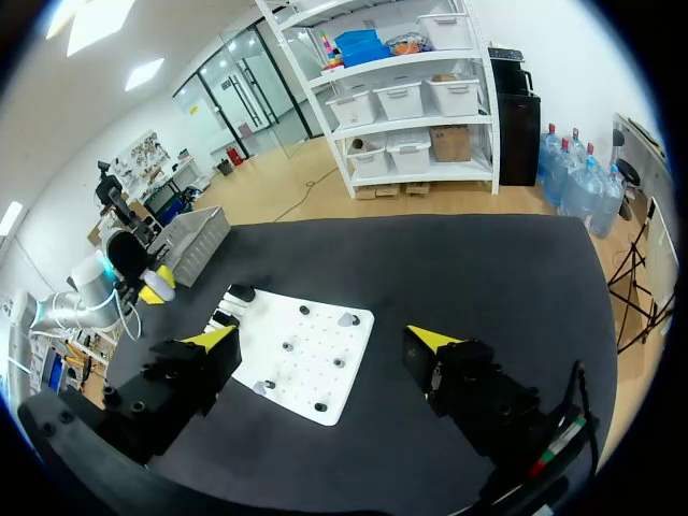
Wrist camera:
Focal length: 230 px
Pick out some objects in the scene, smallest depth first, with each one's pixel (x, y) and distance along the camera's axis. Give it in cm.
white pegboard: [305, 357], 27.7 cm
gray plastic basket: [186, 238], 73.3 cm
white storage bin: [459, 97], 88.9 cm
white storage bin: [400, 98], 108.5 cm
white metal shelf: [432, 117], 108.9 cm
white storage bin: [354, 106], 125.0 cm
white metal shelf: [476, 169], 129.0 cm
brown cardboard box: [449, 143], 131.0 cm
white storage bin: [409, 149], 134.0 cm
brown cardboard box: [420, 188], 153.6 cm
white storage bin: [373, 162], 153.9 cm

